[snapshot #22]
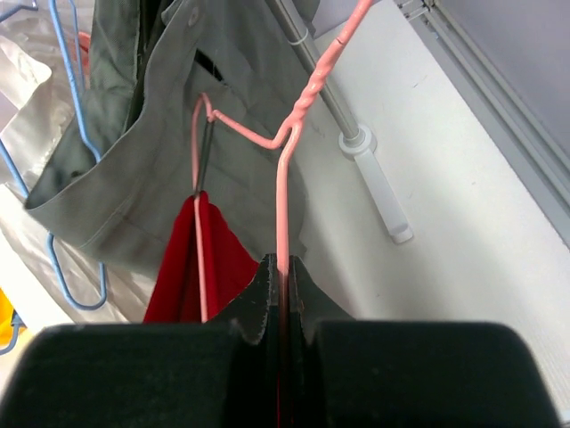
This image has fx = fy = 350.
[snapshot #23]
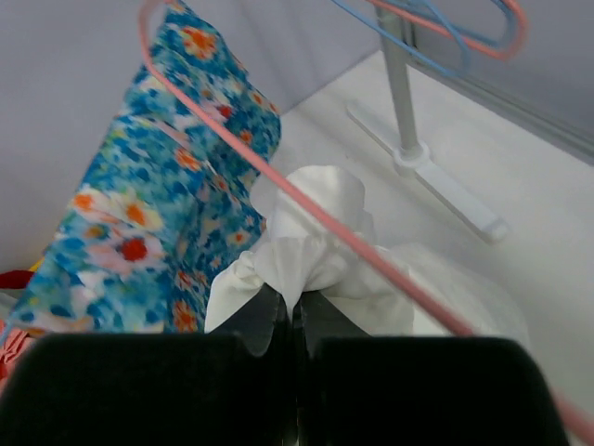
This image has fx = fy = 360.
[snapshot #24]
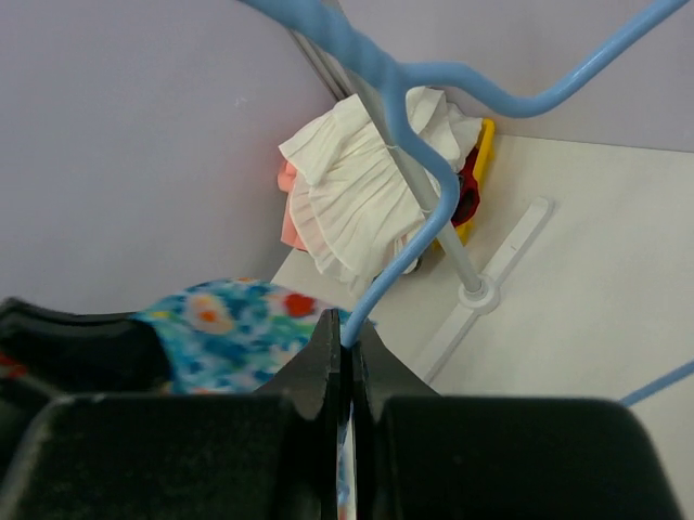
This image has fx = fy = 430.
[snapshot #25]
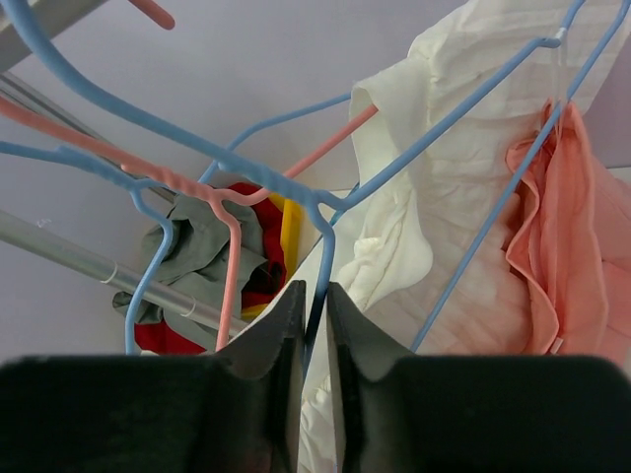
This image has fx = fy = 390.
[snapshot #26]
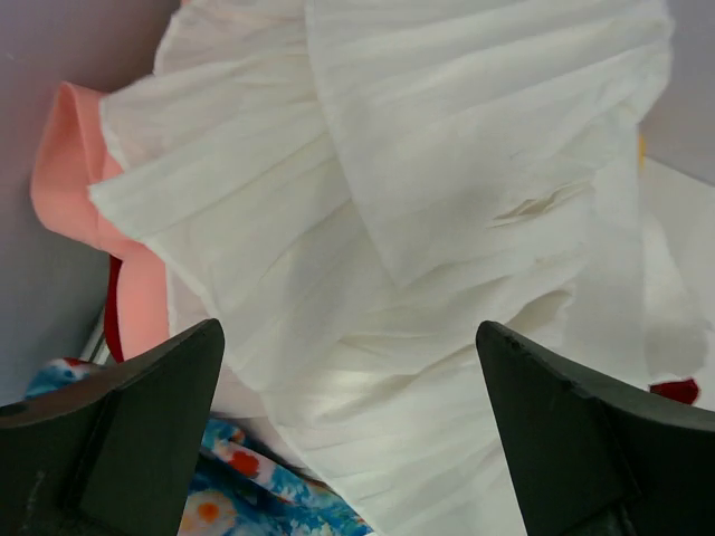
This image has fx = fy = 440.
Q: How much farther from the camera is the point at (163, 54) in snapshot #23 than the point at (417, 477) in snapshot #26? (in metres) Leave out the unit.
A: 0.10
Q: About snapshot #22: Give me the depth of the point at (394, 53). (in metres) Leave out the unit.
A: 0.62
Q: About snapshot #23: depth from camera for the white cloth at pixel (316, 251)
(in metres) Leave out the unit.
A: 0.13
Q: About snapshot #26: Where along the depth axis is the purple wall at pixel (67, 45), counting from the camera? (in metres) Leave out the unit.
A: 0.26
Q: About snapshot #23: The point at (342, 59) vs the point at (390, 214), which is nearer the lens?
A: point at (390, 214)
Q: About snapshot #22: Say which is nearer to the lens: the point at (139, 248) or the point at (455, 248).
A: point at (139, 248)
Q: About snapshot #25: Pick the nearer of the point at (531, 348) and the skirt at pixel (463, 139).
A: skirt at pixel (463, 139)
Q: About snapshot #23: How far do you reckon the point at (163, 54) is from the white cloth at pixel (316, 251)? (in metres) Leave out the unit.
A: 0.32
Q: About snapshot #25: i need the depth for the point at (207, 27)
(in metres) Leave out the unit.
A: 0.45
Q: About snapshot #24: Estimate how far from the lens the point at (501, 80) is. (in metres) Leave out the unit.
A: 0.67
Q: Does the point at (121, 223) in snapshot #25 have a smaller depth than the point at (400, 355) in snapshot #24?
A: no
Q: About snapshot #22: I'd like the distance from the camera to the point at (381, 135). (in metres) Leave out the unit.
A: 0.58
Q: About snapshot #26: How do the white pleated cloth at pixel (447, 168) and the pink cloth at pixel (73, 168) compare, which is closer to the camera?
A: white pleated cloth
